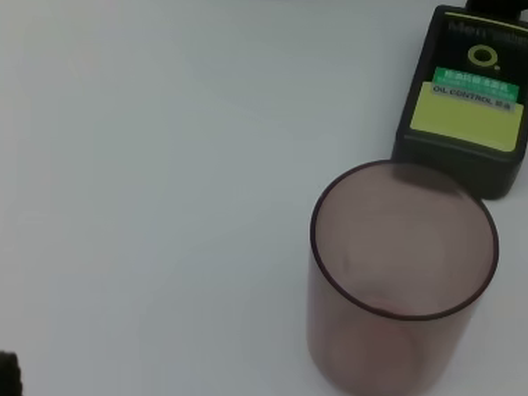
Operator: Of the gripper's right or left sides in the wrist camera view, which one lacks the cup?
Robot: Left.
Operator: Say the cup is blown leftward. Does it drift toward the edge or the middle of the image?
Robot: The middle.
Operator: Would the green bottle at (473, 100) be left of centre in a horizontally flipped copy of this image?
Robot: Yes.
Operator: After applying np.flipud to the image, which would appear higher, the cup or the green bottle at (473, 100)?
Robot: The cup.
